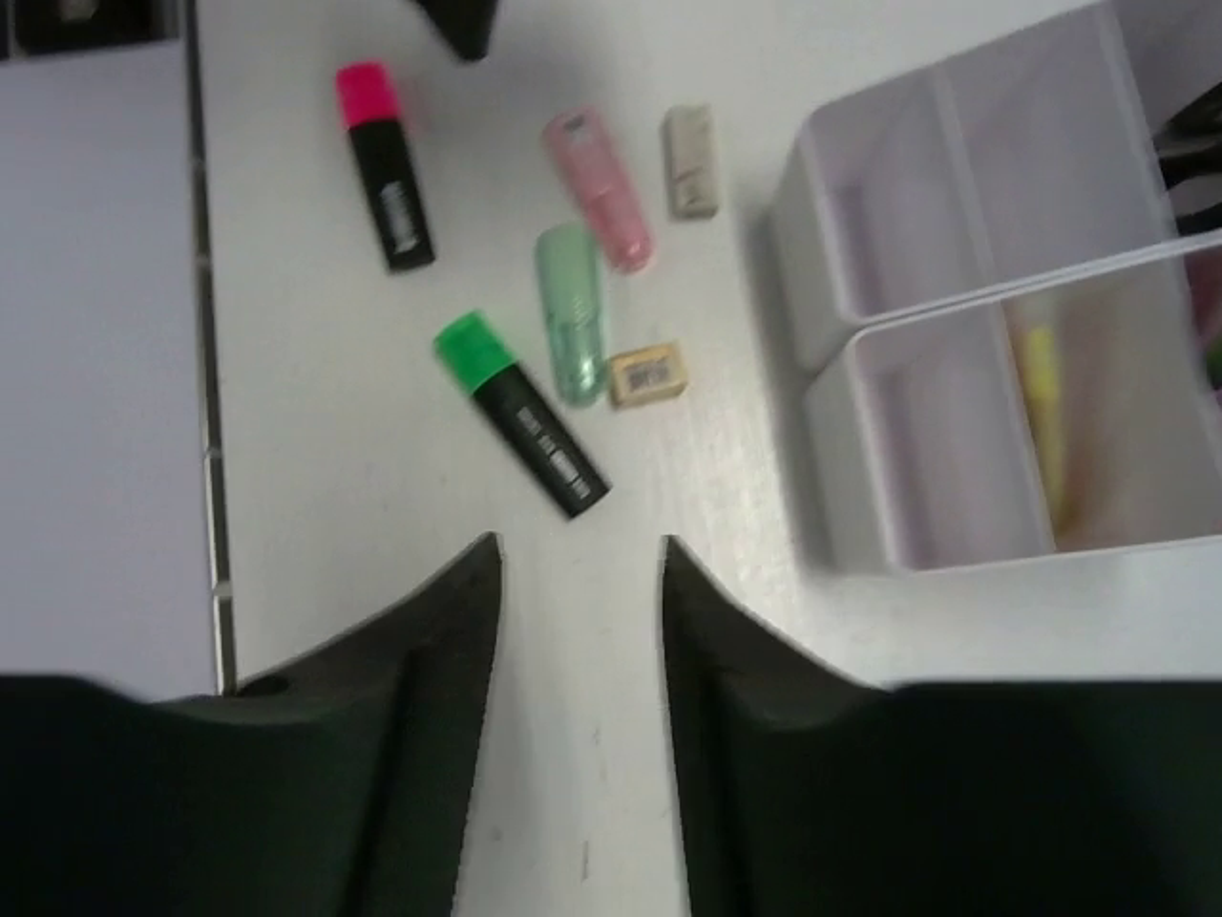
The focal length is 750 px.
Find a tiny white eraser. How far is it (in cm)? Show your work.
Position in the image: (690, 123)
Edge pixels: (687, 105), (695, 219)
Apparent size = √((695 - 687)² + (219 - 105)²) = 114 px
Actual size ≈ 5.8 cm
Distance = focal length × actual size / apparent size = 750 × 5.8 / 114 = 38.2 cm
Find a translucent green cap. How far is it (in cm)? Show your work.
Position in the image: (468, 344)
Edge pixels: (452, 323), (491, 377)
Apparent size = √((491 - 452)² + (377 - 323)²) = 67 px
Actual size ≈ 3.1 cm
Distance = focal length × actual size / apparent size = 750 × 3.1 / 67 = 34.7 cm
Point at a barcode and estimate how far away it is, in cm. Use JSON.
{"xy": [652, 373], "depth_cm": 34.2}
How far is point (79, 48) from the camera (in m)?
0.376
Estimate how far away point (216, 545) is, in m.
0.340
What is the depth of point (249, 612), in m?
0.336
